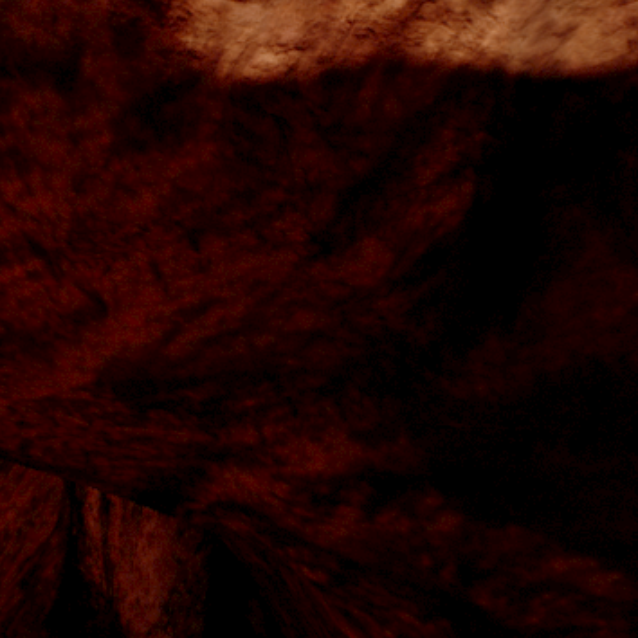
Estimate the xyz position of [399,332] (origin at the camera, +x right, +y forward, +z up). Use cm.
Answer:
(24, 181, -3)

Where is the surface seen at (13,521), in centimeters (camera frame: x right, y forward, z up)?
(-381, 710, -248)

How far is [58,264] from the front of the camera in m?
1.57

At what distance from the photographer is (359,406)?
2.00 m

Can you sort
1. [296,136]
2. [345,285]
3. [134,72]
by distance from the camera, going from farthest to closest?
[345,285] > [296,136] > [134,72]

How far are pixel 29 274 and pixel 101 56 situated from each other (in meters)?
0.82

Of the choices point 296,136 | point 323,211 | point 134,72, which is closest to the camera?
point 134,72

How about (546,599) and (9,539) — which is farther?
(9,539)

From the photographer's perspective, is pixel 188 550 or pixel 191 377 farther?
pixel 188 550

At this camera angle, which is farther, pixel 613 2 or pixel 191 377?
pixel 191 377

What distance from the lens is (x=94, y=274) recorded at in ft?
5.18

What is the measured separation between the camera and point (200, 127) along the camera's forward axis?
46.6 inches

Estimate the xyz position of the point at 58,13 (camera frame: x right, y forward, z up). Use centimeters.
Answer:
(-51, 103, 60)

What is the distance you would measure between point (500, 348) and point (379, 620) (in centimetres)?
154

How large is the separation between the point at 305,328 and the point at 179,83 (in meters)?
0.88

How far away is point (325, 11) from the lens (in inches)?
41.9

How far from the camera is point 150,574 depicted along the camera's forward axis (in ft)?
21.5

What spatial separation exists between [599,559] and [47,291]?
191cm

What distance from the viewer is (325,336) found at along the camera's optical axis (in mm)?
1807

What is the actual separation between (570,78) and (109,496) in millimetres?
6881

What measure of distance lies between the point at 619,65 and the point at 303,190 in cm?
78

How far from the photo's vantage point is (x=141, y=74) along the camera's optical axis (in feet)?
3.57

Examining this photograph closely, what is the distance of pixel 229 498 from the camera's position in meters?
2.75
